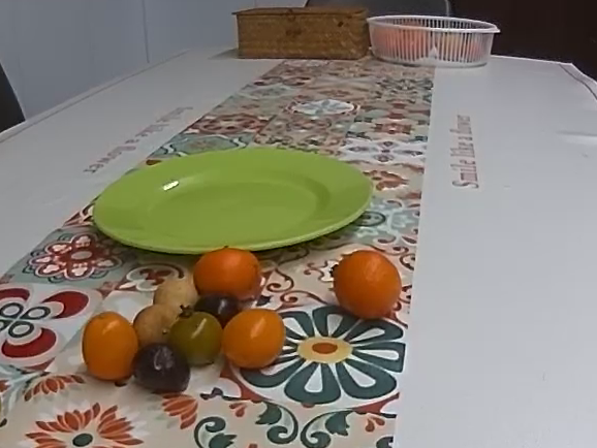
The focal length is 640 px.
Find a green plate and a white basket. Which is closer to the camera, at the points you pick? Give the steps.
Green plate: at (237, 196), depth ≈ 53.5 cm
White basket: at (438, 42), depth ≈ 108.8 cm
Comparison: 53.5 < 108.8
Closer to the camera: green plate
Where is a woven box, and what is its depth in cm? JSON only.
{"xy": [272, 33], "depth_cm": 119.9}
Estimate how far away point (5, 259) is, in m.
0.46
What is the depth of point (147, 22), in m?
2.15
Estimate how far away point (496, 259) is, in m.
0.43
